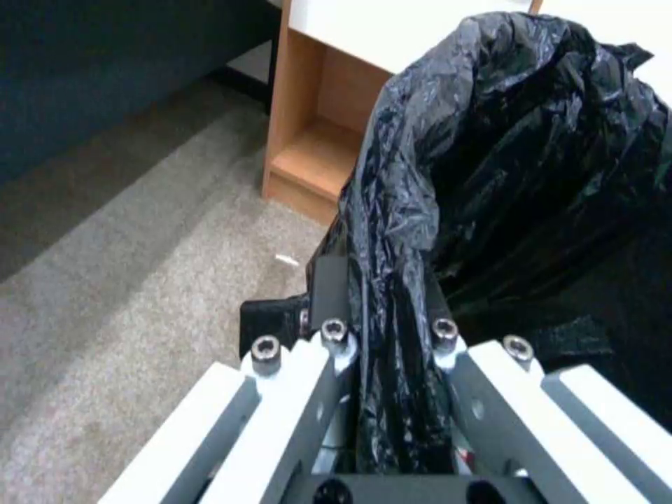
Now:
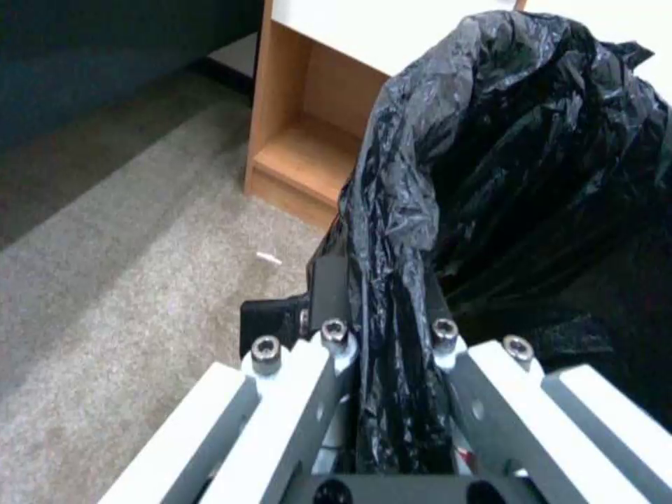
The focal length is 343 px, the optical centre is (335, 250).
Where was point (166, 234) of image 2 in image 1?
[189, 238]
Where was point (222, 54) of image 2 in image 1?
[239, 63]
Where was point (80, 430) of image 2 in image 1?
[115, 425]
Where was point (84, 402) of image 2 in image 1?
[117, 399]
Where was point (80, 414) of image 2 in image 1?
[114, 410]
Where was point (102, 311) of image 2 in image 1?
[130, 312]
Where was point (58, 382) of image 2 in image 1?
[92, 380]
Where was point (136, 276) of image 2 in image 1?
[161, 279]
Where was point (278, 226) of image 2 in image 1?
[296, 229]
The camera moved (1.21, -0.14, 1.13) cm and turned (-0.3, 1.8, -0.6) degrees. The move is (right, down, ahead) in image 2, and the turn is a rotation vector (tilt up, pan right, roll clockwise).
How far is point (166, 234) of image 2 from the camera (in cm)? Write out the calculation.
Match in image 1: (189, 238)
Lens distortion: small
Corrected for the turn = (189, 238) rotated by (0.3, -1.8, 0.6) degrees = (176, 234)
Disparity in x = 176 - 166 = 10 px
Pixels from centre = 176 - 335 = -159 px
Depth = (focal length * move right - pixels from centre * move ahead) / disparity = (343 * 1.21 - (-159) * 1.13) / 10 = (415.03 - (-179.67)) / 10 = 594.7 / 10 = 59.5 cm
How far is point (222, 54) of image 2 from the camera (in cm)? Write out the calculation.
Match in image 1: (239, 63)
Lens distortion: small, but non-square pixels can throw off triangulation
Depth ~ 103.8 cm
